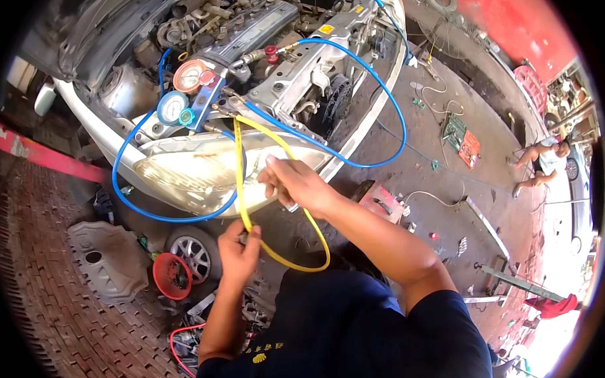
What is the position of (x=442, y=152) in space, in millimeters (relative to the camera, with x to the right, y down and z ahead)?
(1363, -353, 1600)

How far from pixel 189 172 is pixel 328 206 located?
28.3cm

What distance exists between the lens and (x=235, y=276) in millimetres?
352

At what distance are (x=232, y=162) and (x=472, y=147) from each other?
7.740ft

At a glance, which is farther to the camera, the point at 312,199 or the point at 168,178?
the point at 168,178

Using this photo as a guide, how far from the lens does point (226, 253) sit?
1.154ft

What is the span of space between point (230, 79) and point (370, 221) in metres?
0.552

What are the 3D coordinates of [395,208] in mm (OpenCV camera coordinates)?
(617, 131, 1242)

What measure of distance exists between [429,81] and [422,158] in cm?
98.1

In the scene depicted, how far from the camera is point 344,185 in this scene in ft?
4.945

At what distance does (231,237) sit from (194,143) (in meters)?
0.207

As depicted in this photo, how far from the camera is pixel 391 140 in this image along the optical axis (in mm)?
1587

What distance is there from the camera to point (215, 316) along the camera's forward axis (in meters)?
0.348

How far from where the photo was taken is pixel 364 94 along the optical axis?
5.376ft

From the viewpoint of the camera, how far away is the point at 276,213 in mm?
1400

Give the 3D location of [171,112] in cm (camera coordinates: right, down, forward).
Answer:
(-28.8, -16.9, 35.4)

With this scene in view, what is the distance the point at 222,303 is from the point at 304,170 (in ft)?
1.039

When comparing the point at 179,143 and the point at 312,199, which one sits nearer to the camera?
the point at 312,199

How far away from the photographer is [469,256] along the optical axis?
1412 mm

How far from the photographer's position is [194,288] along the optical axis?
1.306m
